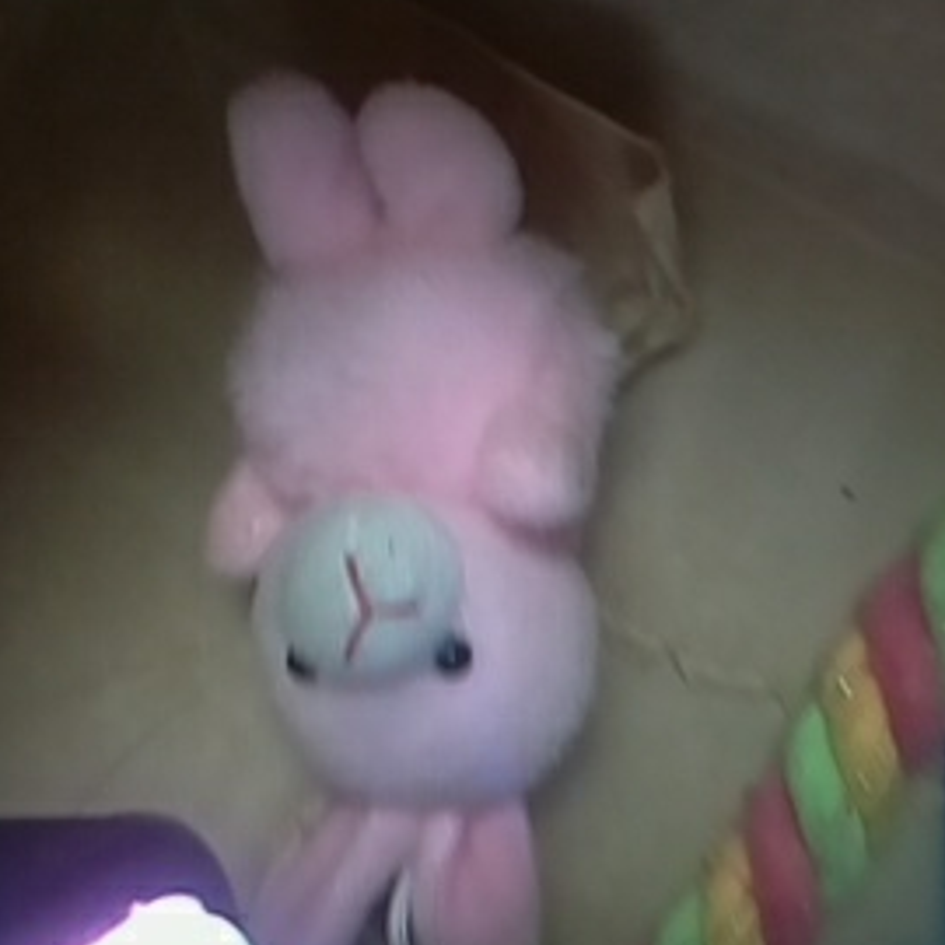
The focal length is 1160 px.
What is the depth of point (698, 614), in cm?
15.5
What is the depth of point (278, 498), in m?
0.126
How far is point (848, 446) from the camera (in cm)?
15.6
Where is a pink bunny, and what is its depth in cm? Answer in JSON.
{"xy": [414, 554], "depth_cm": 11.1}
